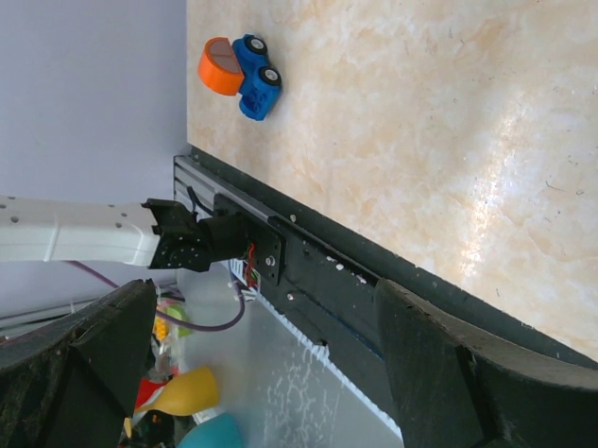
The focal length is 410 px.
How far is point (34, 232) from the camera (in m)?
0.389
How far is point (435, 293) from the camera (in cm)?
33.8
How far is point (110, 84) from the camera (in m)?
0.702
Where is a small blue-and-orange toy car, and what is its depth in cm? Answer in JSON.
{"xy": [237, 70], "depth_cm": 46.3}
